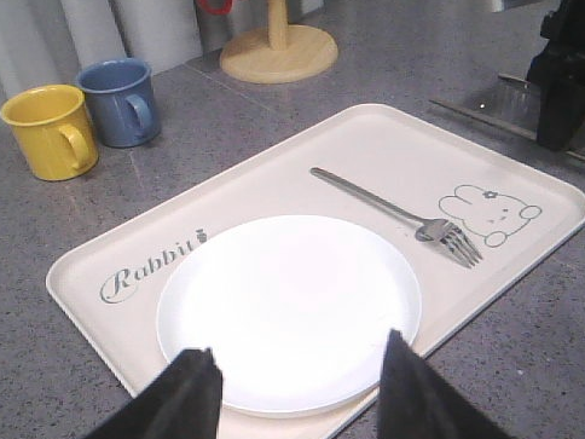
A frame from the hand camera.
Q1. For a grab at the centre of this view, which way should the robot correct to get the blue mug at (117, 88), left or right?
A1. left

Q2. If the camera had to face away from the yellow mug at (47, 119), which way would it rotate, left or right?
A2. right

